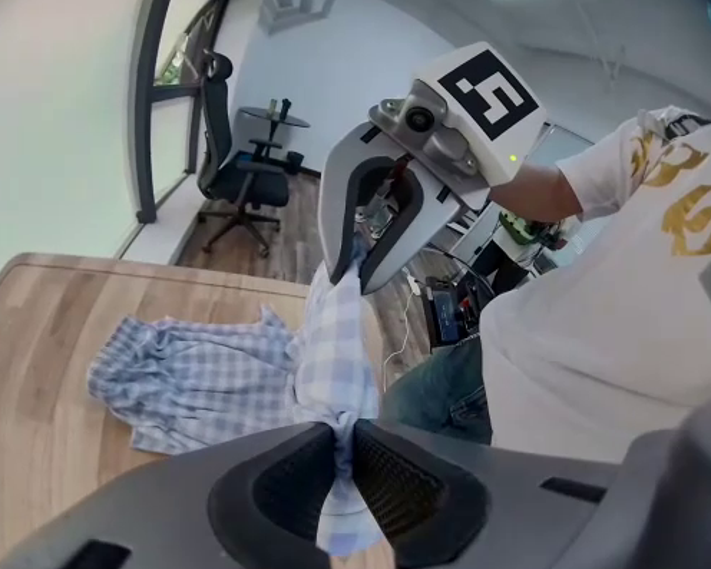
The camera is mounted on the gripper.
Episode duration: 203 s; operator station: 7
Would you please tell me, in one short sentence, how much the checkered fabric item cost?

I'm afraid the photo can't show how much it cost.

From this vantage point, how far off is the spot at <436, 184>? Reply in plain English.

The distance between the camera and the spot at <436, 184> comes out to 144 mm.

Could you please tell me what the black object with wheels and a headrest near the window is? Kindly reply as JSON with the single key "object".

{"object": "office chair"}

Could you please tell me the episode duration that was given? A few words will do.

203 seconds

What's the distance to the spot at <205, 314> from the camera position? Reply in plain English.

The camera sees the spot at <205, 314> at a depth of 282 mm.

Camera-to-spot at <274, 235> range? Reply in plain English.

The spot at <274, 235> sits 1710 mm from the camera.

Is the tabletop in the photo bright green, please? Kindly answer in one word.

No

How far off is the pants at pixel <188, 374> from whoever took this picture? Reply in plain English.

From the lens, the pants at pixel <188, 374> are about 203 mm away.

